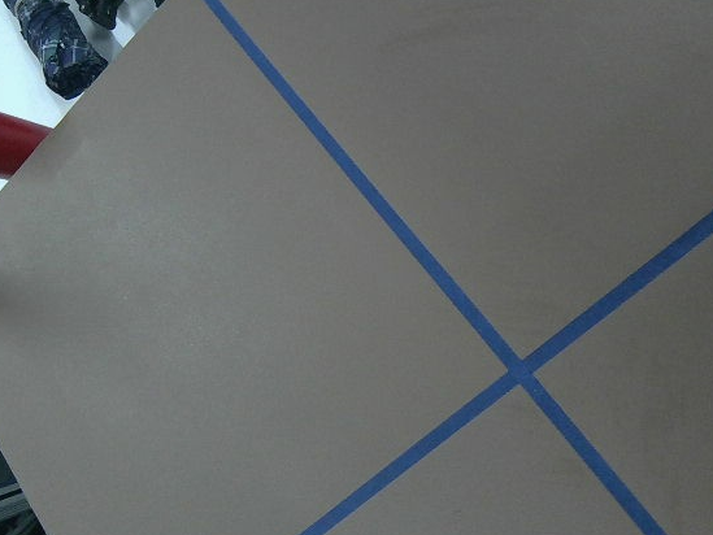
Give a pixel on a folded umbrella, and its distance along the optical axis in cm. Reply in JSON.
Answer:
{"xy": [39, 12], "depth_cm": 61.1}

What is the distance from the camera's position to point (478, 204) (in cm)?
40.1

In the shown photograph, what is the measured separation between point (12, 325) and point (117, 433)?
0.146 m

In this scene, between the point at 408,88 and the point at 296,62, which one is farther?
the point at 296,62

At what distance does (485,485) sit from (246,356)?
19.3 centimetres

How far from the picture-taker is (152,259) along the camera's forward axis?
1.606 ft

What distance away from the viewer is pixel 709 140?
356 mm

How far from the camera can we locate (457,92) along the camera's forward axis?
0.409 metres

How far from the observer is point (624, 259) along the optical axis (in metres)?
0.370

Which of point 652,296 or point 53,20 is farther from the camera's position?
point 53,20

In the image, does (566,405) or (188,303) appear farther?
(188,303)

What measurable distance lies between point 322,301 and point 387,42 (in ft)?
0.628

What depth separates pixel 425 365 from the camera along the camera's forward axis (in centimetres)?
41.0

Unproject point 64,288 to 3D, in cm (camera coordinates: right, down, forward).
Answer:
(-25.1, 1.8, 52.0)

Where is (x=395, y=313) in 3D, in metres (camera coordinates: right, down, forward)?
(0.027, 0.032, 0.418)

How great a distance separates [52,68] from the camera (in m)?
0.589

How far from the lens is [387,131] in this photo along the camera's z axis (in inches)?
16.73

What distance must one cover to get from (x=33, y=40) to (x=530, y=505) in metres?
0.624
